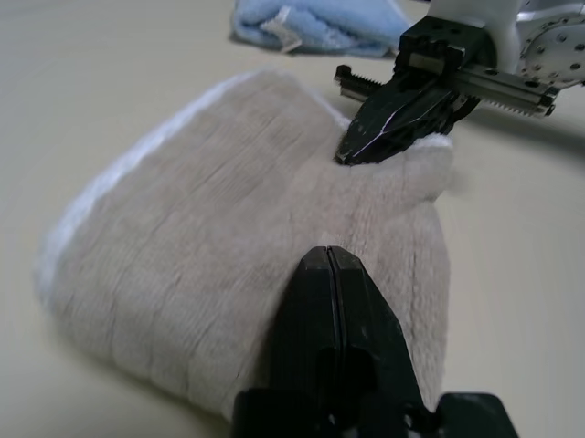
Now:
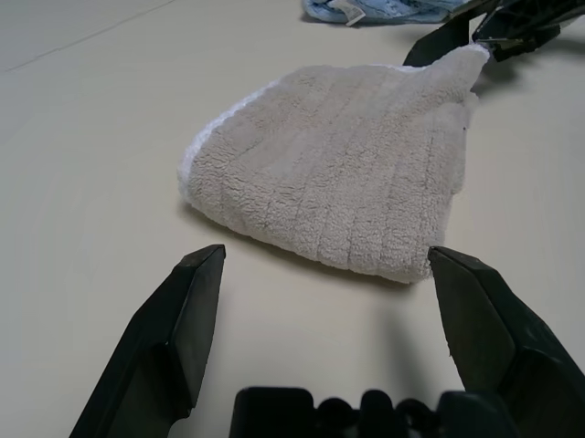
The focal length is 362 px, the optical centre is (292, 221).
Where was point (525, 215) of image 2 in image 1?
[494, 323]
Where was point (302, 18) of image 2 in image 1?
[230, 38]
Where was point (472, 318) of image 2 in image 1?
on the gripper
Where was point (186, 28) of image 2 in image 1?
[85, 37]
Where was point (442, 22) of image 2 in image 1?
[385, 58]
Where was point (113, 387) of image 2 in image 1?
on the gripper
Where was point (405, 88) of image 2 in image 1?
moved
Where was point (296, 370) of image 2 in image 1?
out of view
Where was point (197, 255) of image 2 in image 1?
on the gripper
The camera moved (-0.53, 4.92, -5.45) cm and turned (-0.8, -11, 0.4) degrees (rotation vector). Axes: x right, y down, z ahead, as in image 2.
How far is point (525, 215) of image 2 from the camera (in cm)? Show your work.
Match in image 1: (494, 323)
Lens distortion: small
With the camera's turn undone = (494, 323) rotated by (0.8, 11, -0.4) degrees = (597, 330)
Shift in y = 330 - 215 = 115 px
Pixels from centre = 330 - 221 = 109 px
Depth = (focal length * move down - pixels from centre * move ahead) / shift = (362 * 4.92 - 109 * (-5.45)) / 115 = (1781.04 - (-594.05)) / 115 = 2375.09 / 115 = 20.7 cm
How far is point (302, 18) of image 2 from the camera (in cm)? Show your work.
Match in image 1: (230, 38)
Lens distortion: small
With the camera's turn undone = (230, 38) rotated by (0.8, 11, -0.4) degrees = (299, 35)
Shift in y = 35 - 18 = 17 px
Pixels from centre = 35 - 221 = -186 px
Depth = (focal length * move down - pixels from centre * move ahead) / shift = (362 * 4.92 - (-186) * (-5.45)) / 17 = (1781.04 - 1013.7) / 17 = 767.34 / 17 = 45.1 cm
